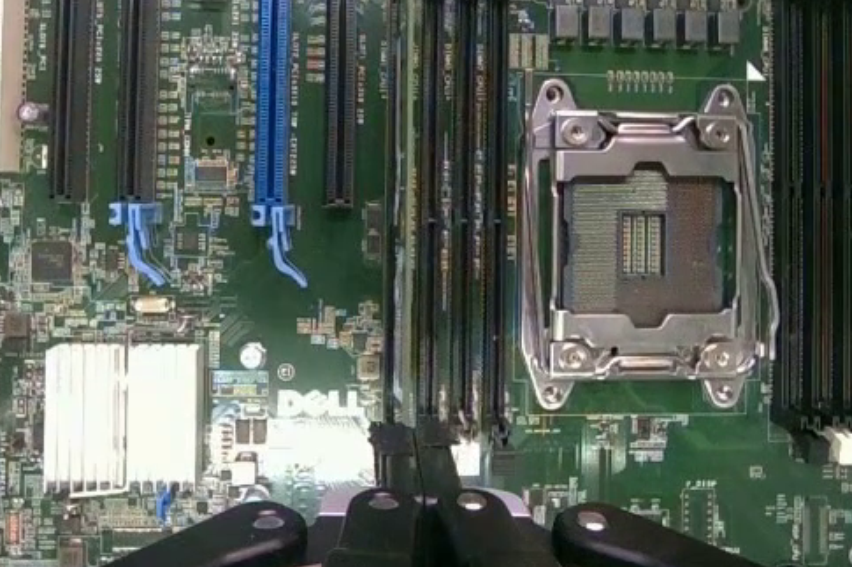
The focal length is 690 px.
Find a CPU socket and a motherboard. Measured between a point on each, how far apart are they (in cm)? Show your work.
CPU socket: pixel (640, 204), depth ≈ 21.7 cm
Motherboard: pixel (461, 95), depth ≈ 21.6 cm
Difference in the image plane ≈ 6.6 cm
Depth difference = 21.7 - 21.6 = 0.1 cm
Distance = √(difference in the image plane² + depth difference²) = √(6.6² + 0.1²) = 6.6 cm
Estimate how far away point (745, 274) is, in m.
0.218
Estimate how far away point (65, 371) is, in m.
0.201
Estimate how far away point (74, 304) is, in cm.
21.0
